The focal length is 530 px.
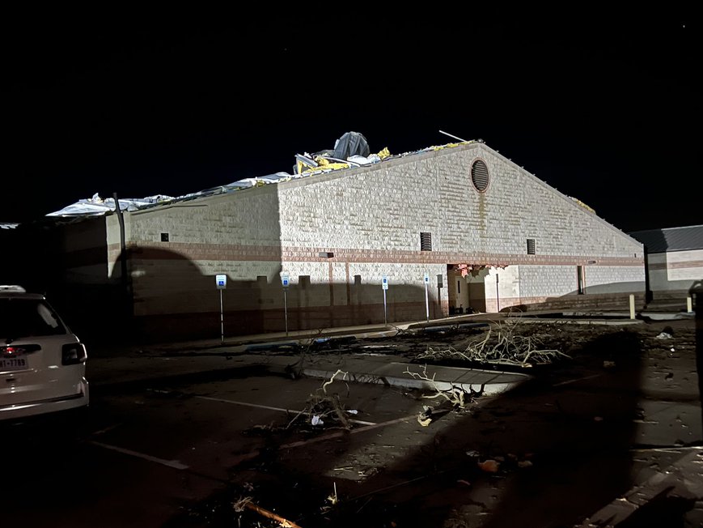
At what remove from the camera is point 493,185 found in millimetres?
32085

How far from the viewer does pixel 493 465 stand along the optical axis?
5014 millimetres

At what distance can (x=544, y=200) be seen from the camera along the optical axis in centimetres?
3451

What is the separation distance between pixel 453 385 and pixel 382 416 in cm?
164

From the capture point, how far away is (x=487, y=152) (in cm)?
3171

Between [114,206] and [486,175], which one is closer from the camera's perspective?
[114,206]

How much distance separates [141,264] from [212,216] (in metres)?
3.33

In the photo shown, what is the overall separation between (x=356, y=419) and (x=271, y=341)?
39.1 ft

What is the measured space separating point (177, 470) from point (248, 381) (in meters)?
5.51

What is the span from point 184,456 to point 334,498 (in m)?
2.27

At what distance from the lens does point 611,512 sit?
3.84 meters

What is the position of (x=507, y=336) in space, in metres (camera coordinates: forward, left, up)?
(11.89, -3.53, -1.64)

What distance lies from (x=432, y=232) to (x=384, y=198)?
3708mm

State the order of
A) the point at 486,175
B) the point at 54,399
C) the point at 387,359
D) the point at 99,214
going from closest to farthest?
the point at 54,399, the point at 387,359, the point at 99,214, the point at 486,175

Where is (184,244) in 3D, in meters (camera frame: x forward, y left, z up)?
(20.43, 6.33, 0.75)

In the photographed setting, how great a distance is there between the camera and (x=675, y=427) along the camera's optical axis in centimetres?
594

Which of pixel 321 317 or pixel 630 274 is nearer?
pixel 321 317

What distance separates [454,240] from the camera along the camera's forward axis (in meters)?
29.7

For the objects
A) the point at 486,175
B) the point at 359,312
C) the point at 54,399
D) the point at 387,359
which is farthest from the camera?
the point at 486,175

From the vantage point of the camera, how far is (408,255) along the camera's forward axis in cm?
2777

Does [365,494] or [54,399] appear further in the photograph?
[54,399]

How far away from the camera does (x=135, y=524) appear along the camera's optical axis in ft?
13.5

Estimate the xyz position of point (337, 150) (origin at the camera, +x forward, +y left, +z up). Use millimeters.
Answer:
(34828, 875, 7363)
